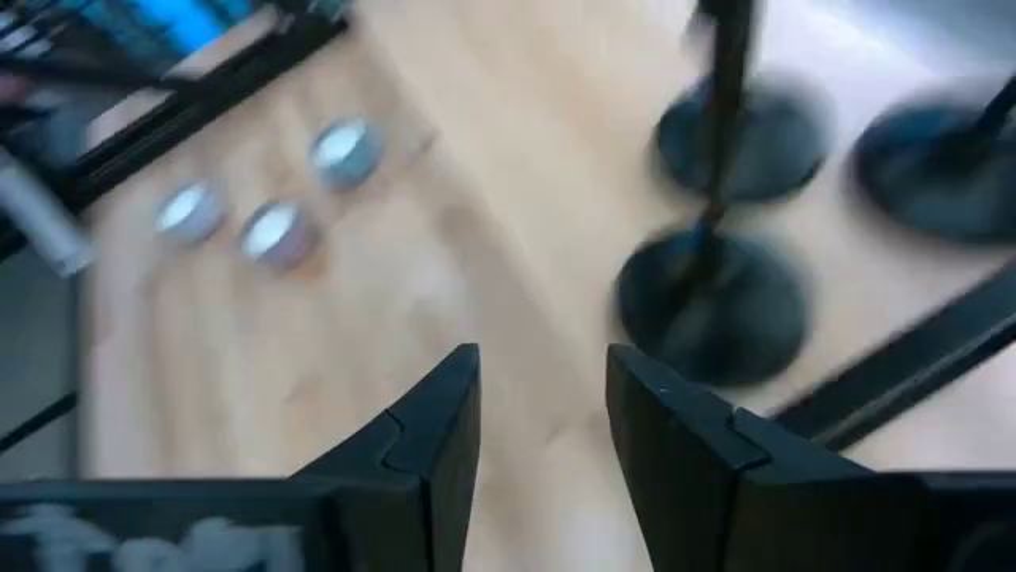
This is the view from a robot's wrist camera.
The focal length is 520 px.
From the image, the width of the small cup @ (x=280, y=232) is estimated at 0.061 m.
